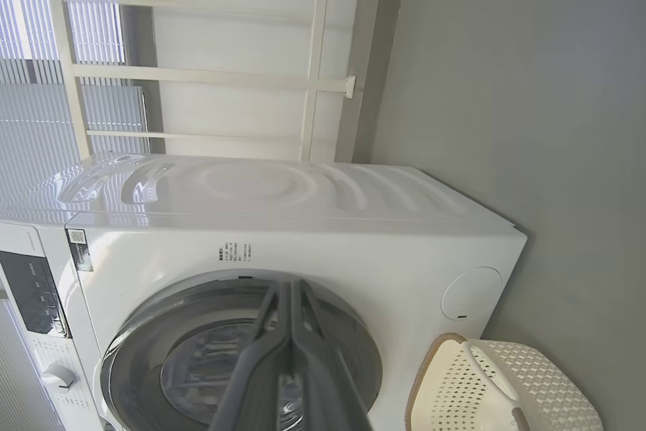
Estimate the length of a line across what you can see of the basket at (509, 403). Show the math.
Real span ≈ 28.0 cm
Edges: (407, 403), (589, 403)
Span in the image = 589 - 407 = 182 px
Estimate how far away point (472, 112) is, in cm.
62.8
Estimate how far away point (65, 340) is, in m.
0.503
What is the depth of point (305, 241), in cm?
43.6
